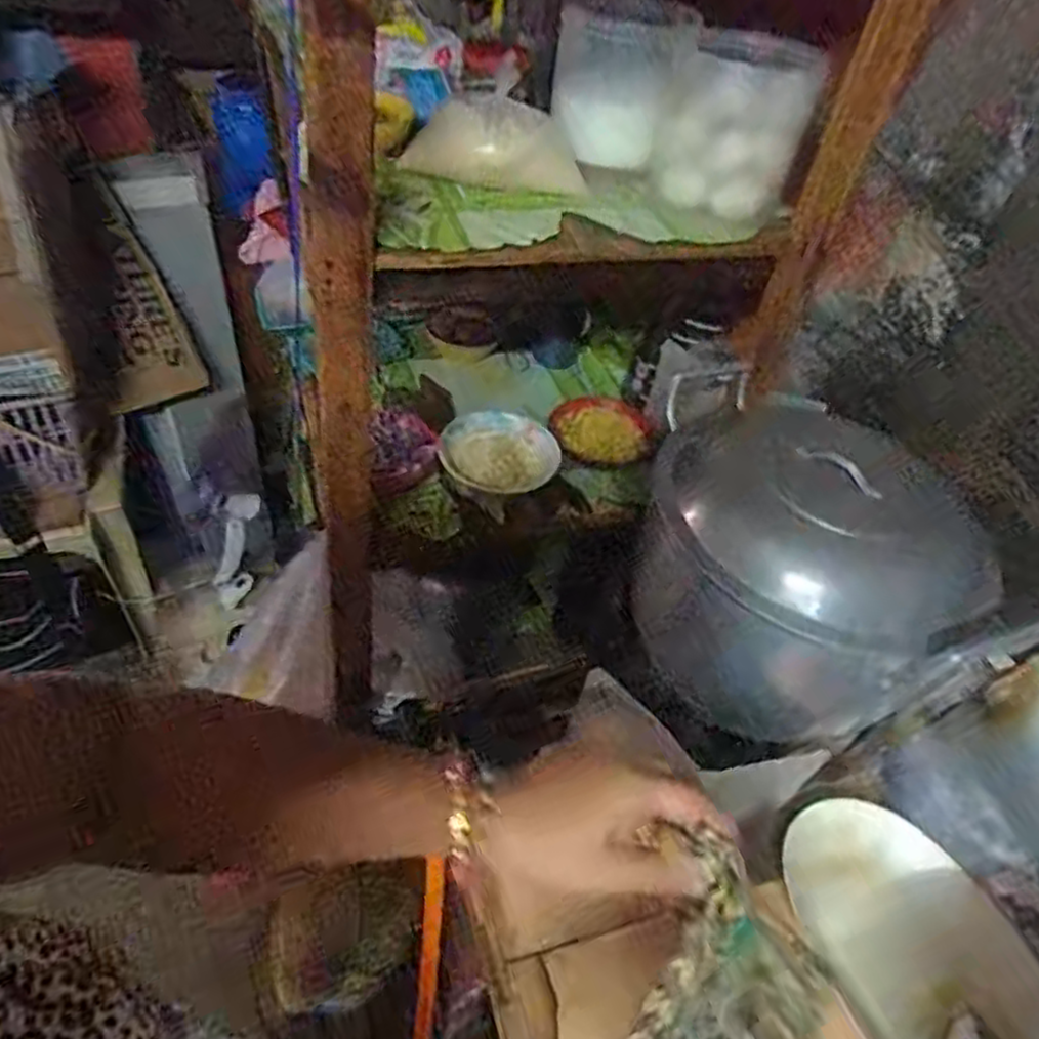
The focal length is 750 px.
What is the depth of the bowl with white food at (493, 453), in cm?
94.0
